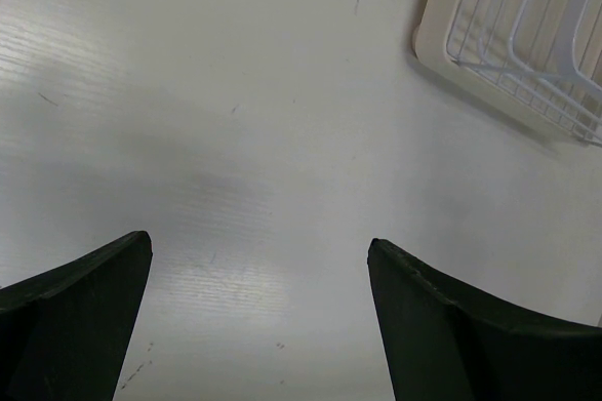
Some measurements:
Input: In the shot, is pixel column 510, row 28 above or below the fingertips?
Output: Above
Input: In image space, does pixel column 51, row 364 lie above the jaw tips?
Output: No
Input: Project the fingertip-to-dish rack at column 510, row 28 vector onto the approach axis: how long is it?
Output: 0.288 m
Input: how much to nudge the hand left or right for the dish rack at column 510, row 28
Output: Right 0.229 m
